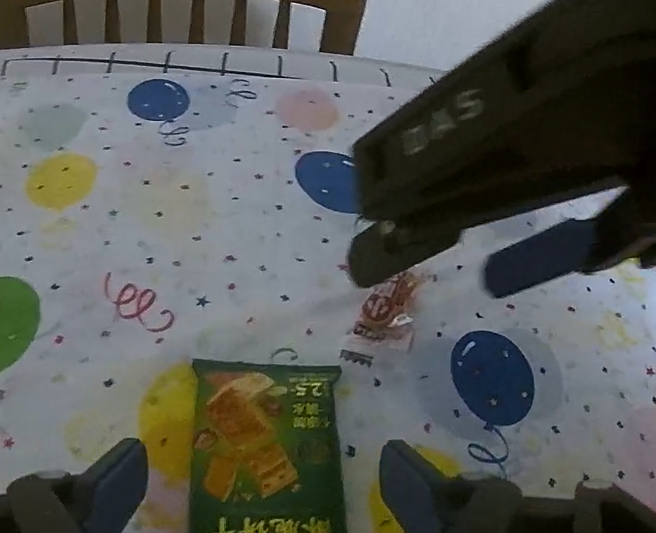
Estimate how far the surface at (215,424) lies from the surface at (184,350) in the physical scene. Tell me briefly. Answer: It comes to 1.5 in.
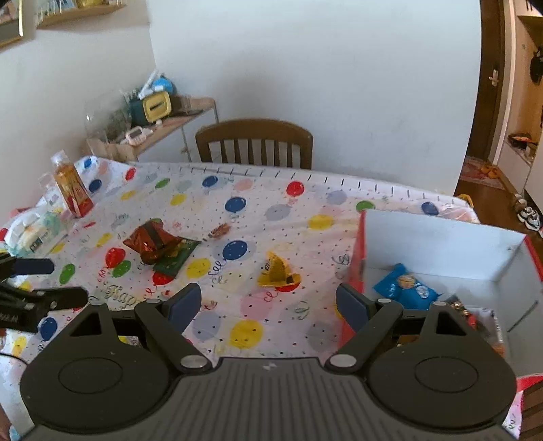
Estimate how far the surface at (53,222) lies from the surface at (339,253) in the physical scene. Tell me briefly. Answer: It comes to 24.1 in.
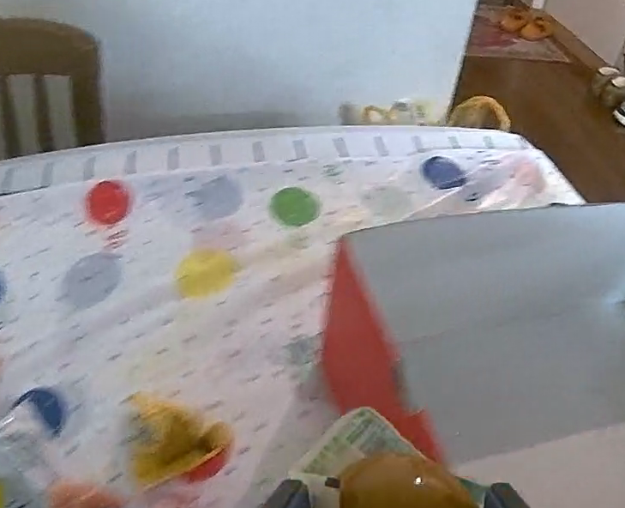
Estimate how far the surface at (469,56) lies from the surface at (5,450) in the physical scene. Tell me briefly. Answer: It comes to 95.1 in.
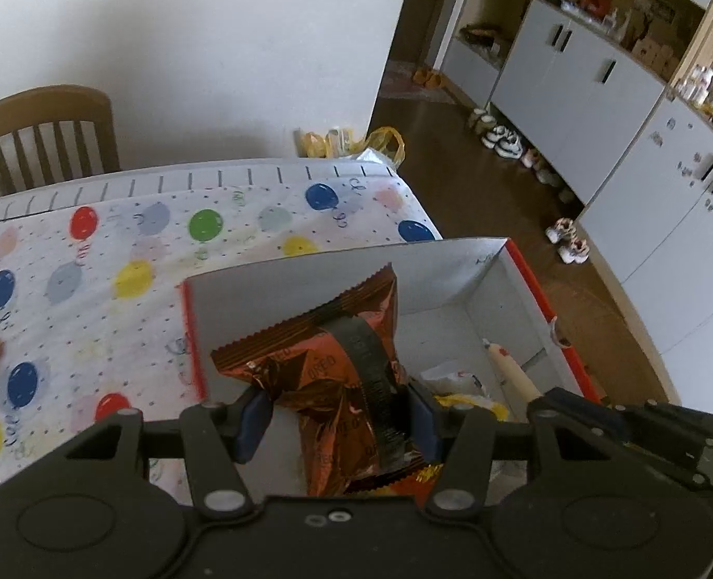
Estimate how far the surface at (189,524) lies from the surface at (195,336) in the physical scene. Tell me briefly. Answer: It comes to 7.1 in.
